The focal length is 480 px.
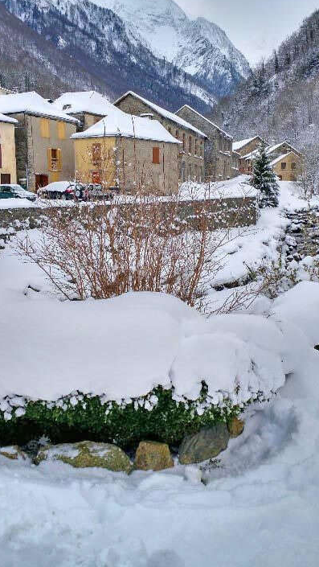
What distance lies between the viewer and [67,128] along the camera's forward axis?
3420 centimetres

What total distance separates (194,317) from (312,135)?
58.7m

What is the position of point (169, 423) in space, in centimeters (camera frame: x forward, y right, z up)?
(484, 10, -142)

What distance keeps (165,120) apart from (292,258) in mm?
23980

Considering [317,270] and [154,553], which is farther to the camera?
[317,270]

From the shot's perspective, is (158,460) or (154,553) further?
(158,460)

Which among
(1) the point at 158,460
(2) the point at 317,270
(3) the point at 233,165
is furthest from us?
(3) the point at 233,165

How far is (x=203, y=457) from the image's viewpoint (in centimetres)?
491

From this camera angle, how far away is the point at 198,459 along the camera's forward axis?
489cm

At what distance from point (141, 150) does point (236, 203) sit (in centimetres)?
978

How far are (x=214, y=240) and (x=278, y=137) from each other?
208 feet

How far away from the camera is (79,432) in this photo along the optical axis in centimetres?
497

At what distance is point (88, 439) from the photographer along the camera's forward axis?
16.3 ft

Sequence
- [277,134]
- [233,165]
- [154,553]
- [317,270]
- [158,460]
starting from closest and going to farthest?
[154,553], [158,460], [317,270], [233,165], [277,134]

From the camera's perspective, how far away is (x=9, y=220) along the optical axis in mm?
14533

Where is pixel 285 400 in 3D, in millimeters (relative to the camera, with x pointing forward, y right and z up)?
(5473, 1446, -1336)

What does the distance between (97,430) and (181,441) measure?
90 centimetres

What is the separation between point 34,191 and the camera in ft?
104

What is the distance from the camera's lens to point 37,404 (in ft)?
15.4

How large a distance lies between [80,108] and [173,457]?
1402 inches

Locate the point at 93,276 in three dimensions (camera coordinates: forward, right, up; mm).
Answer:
(7156, -993, 109)

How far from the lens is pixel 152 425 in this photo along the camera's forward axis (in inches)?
191

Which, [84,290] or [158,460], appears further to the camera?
[84,290]
